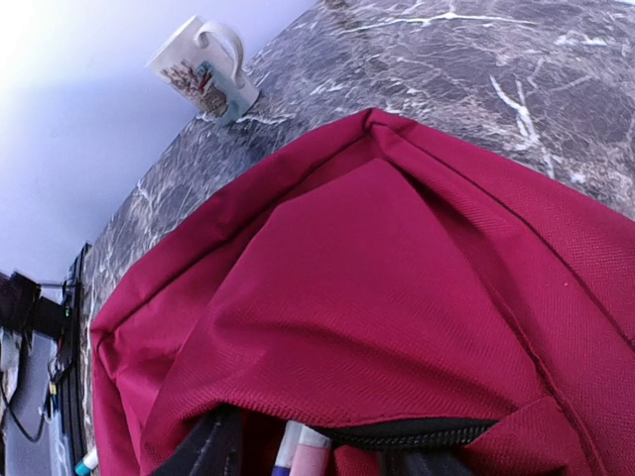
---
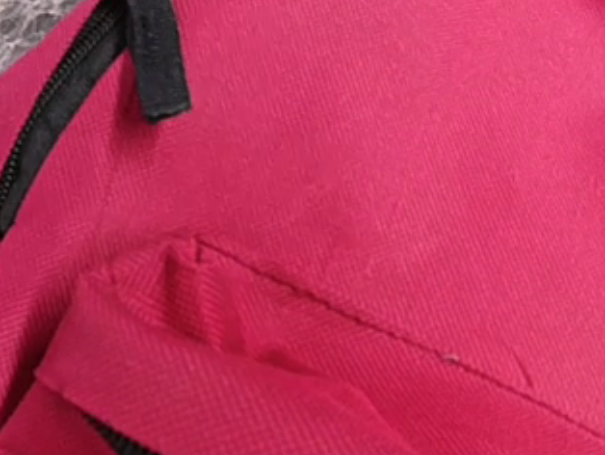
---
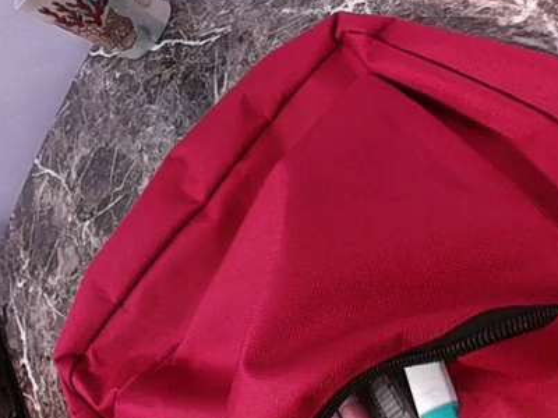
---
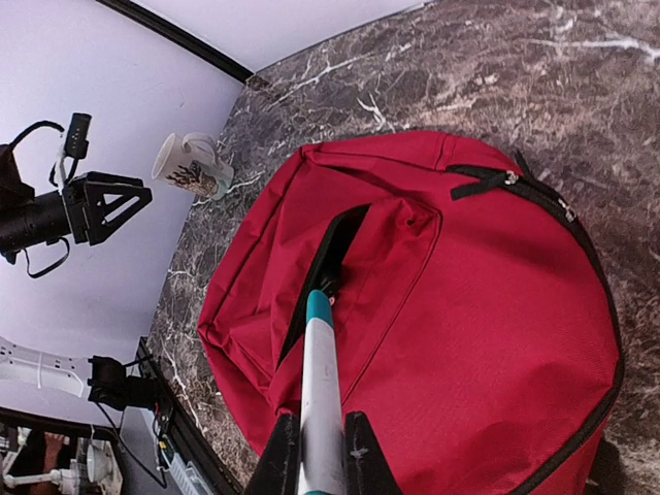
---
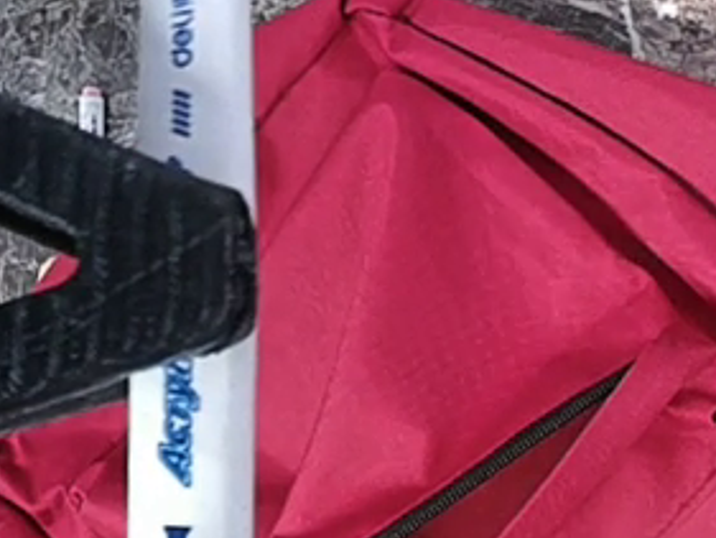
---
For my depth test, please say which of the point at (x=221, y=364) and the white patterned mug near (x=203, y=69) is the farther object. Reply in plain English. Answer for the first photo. The white patterned mug near (x=203, y=69) is deeper.
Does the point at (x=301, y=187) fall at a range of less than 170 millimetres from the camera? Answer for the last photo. No
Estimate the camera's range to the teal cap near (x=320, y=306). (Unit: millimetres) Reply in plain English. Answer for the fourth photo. The camera is 159 millimetres from the teal cap near (x=320, y=306).
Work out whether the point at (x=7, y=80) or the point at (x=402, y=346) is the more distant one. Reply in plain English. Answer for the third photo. The point at (x=7, y=80), it's more distant.
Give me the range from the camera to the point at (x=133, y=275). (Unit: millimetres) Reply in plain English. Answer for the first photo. Roughly 218 millimetres.
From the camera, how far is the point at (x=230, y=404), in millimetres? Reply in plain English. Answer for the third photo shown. 152 millimetres from the camera.
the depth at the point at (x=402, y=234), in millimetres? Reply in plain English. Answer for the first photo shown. The camera is 126 millimetres from the point at (x=402, y=234).
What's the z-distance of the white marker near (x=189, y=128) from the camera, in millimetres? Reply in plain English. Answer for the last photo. It's 89 millimetres away.
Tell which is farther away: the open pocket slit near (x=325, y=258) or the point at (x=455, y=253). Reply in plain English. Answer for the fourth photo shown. The open pocket slit near (x=325, y=258) is the farther one.
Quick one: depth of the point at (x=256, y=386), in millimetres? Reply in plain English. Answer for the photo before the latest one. I'd say 371 millimetres.
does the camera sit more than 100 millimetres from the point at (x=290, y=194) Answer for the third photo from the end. Yes
